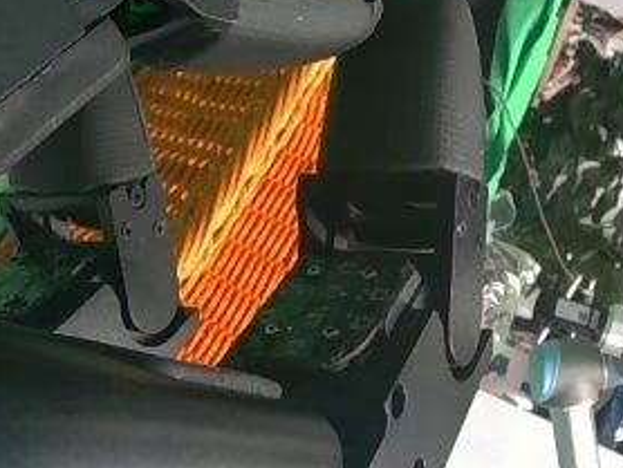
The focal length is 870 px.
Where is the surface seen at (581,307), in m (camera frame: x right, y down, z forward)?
(0.400, 0.110, 1.271)

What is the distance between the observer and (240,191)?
1.095ft

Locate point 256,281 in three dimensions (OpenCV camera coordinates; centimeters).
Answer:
(-3.1, 2.7, 50.3)

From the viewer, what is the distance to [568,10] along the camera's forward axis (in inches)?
124.51

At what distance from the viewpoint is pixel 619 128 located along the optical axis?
173.44 inches

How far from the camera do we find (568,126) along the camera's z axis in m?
4.356

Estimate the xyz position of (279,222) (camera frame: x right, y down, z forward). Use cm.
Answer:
(-1.9, -0.7, 52.2)

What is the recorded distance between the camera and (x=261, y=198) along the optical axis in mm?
524

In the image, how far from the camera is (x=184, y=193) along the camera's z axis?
1.112 feet

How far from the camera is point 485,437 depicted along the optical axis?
2131mm

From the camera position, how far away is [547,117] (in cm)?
426.3

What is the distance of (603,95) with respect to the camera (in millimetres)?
4303
